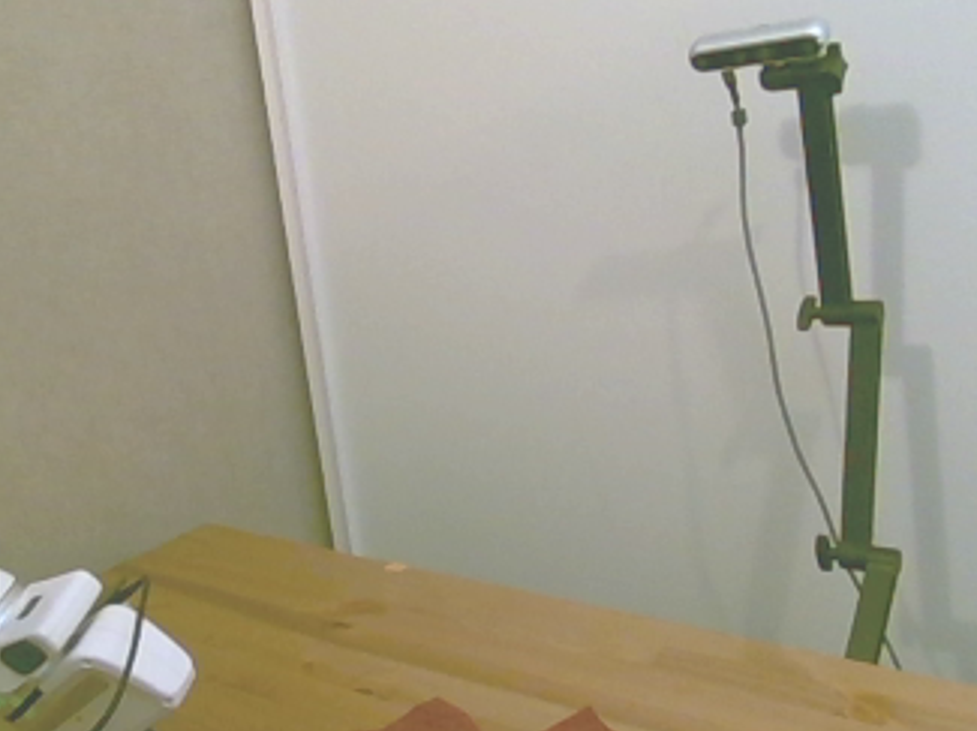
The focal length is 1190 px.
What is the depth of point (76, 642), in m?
0.740
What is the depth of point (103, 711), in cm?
77.2
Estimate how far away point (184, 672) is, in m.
0.760
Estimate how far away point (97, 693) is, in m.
0.764
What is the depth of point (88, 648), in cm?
73.4
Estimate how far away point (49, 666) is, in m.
0.749
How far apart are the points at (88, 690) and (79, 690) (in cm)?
0.7
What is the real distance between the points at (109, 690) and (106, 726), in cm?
3.6
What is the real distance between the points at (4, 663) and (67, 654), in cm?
4.3
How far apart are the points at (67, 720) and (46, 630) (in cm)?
9.3
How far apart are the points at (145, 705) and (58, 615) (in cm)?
8.1
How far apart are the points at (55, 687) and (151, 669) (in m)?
0.073
